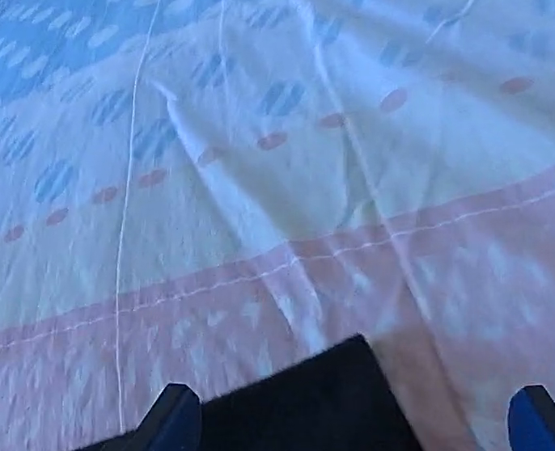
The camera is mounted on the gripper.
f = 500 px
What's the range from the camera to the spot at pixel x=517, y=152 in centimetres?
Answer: About 18.2 centimeters.
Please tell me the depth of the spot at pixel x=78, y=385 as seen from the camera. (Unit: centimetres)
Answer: About 18.1 centimeters.
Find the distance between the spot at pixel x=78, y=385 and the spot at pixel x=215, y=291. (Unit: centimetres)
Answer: About 6.9 centimeters.
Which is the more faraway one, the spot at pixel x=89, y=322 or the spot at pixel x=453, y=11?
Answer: The spot at pixel x=453, y=11.
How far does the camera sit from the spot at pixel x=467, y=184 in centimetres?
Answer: About 18.1 centimeters.
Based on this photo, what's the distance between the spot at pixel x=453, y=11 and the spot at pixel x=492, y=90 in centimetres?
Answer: About 8.1 centimeters.
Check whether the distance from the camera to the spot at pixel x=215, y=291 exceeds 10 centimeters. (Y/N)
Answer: Y.
